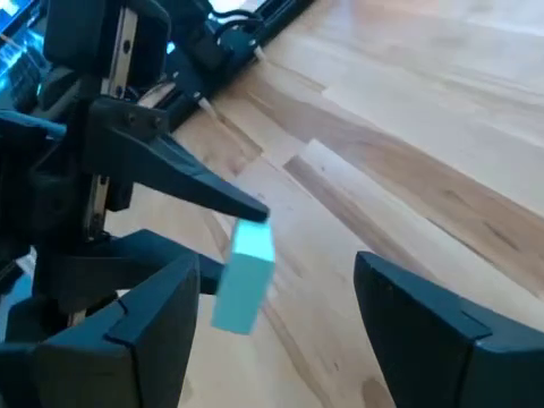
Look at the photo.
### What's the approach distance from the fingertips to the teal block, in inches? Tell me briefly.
0.4 inches forward.

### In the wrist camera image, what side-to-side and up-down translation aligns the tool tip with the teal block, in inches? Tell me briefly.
Needs 0.6 inches left and 0.5 inches down to point at the teal block.

